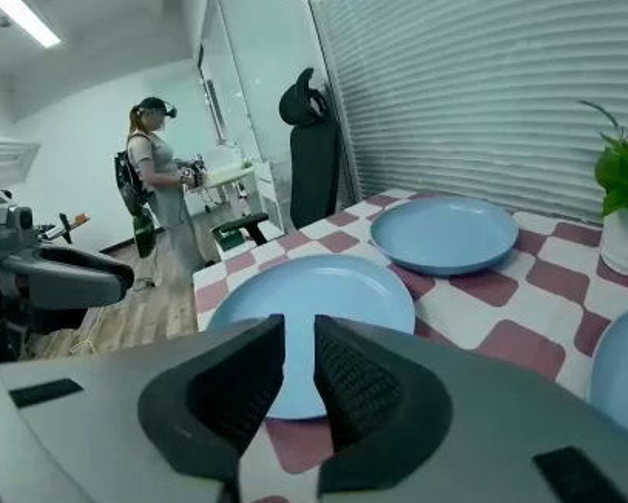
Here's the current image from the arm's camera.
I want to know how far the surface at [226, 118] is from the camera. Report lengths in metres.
2.16
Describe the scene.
A gripper with dark, textured fingers reaches over a table with a checkered cloth and blue plates. An office chair stands by the table, near closed blinds and a potted plant. In the background, a person wearing a headset and a backpack stands on a wood-look floor.
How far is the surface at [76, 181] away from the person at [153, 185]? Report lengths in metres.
2.75
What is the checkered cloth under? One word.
Plates
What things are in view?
Plates, checkered cloth, chair, plant, blinds, person, gripper
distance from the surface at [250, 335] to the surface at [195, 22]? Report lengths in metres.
3.39
